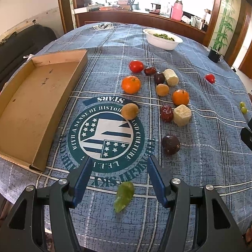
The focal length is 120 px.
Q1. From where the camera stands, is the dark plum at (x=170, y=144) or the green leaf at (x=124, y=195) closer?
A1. The green leaf is nearer the lens.

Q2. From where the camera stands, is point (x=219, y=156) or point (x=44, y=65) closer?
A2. Point (x=219, y=156) is nearer the lens.

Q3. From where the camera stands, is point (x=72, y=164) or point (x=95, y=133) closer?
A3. Point (x=72, y=164) is nearer the lens.

